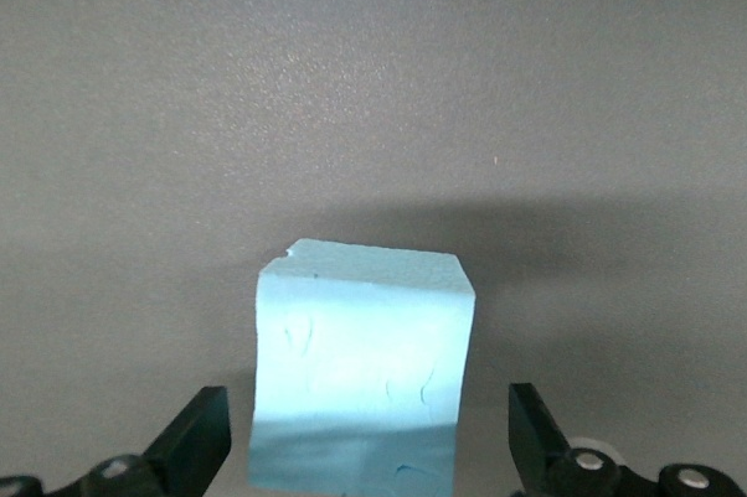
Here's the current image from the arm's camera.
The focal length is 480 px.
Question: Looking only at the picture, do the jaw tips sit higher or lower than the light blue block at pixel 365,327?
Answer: Lower

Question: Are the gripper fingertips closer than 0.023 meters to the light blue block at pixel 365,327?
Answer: No

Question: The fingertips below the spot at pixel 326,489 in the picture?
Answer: No

